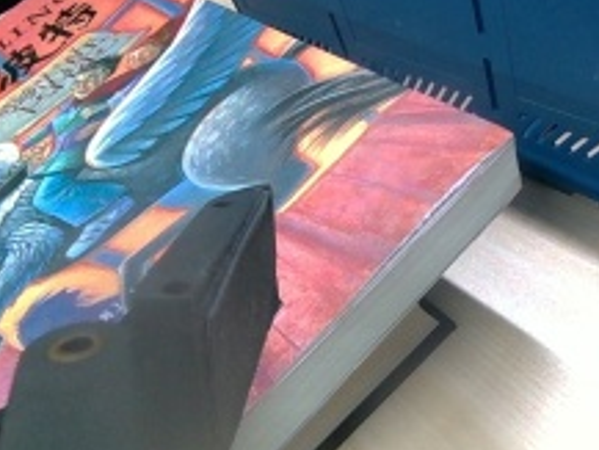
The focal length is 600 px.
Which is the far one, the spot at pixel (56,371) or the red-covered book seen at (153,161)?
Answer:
The red-covered book seen at (153,161).
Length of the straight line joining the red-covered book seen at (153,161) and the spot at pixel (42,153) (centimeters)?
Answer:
5.0cm.
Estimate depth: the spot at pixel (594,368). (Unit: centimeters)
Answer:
16.9cm.
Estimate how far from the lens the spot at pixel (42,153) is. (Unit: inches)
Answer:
8.6in.
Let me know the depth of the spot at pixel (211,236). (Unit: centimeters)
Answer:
8.5cm.
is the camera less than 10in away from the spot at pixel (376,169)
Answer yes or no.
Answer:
Yes.
